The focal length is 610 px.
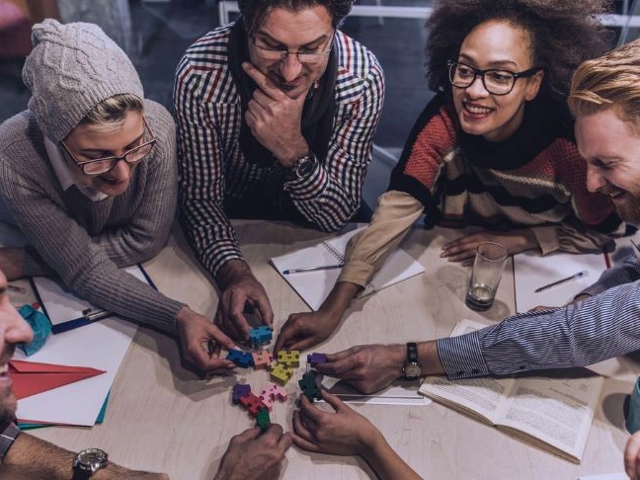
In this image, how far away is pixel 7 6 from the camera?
300cm

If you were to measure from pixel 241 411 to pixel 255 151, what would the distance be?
34.5 inches

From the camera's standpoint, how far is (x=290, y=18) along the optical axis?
1589 mm

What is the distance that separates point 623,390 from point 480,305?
0.42 metres

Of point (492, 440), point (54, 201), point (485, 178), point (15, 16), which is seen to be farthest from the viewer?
point (15, 16)

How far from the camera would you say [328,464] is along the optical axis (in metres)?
1.33

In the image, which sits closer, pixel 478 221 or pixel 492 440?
pixel 492 440

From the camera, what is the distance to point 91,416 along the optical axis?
1381 millimetres

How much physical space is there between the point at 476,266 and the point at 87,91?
1140 mm

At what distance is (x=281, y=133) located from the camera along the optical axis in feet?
5.87

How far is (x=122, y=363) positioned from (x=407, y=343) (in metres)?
0.72

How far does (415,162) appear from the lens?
1.93 m

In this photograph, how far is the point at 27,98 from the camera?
3.80m

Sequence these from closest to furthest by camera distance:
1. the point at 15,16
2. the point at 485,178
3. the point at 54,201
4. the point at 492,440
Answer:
the point at 492,440
the point at 54,201
the point at 485,178
the point at 15,16

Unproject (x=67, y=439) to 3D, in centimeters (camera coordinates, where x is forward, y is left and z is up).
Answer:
(134, 56, -44)

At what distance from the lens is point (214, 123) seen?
1.85 metres

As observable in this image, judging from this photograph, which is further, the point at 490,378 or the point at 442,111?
the point at 442,111

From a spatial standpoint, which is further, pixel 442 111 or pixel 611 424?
pixel 442 111

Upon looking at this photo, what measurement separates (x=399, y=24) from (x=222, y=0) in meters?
2.52

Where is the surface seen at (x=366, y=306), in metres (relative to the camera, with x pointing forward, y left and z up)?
(1.74, -0.13, -0.19)

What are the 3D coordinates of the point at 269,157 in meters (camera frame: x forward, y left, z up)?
(1.98, 0.17, 0.27)

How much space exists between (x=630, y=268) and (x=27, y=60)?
1.72 metres

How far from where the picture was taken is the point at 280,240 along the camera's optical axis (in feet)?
6.44
